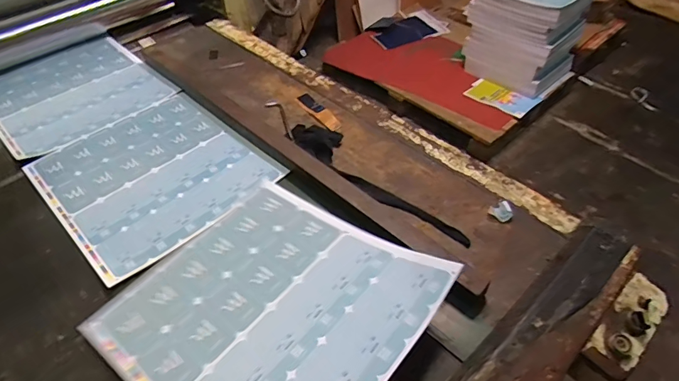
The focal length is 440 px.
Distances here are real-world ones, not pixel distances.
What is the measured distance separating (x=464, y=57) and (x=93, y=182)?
2.104m

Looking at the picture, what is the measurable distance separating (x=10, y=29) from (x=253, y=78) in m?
0.642

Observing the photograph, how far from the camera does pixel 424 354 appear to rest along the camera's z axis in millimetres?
613

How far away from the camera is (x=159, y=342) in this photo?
1.937 feet

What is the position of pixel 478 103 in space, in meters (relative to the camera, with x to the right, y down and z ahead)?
(0.667, -0.420, 2.102)

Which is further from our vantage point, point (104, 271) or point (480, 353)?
point (104, 271)

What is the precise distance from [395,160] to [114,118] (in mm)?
627

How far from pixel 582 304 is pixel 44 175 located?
3.166ft

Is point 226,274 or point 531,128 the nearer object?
point 226,274

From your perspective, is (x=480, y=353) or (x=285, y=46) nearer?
(x=480, y=353)

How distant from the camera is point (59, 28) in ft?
3.891

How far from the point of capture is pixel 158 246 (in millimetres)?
731

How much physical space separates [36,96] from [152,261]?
63.6 centimetres

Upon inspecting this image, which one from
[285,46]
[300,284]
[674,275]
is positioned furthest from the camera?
[285,46]

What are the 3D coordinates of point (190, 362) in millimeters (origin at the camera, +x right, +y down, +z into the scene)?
(-191, 221, 563)

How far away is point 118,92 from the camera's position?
3.428ft

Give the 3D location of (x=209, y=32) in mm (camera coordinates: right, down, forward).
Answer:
(-370, -452, 1251)

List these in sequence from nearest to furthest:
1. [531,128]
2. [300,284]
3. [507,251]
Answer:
[300,284]
[507,251]
[531,128]

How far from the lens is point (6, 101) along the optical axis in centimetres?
102.4

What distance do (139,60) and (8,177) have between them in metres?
0.446

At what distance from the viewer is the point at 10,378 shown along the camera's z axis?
59.0 cm

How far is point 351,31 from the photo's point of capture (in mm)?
2805

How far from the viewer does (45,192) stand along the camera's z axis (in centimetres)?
81.6
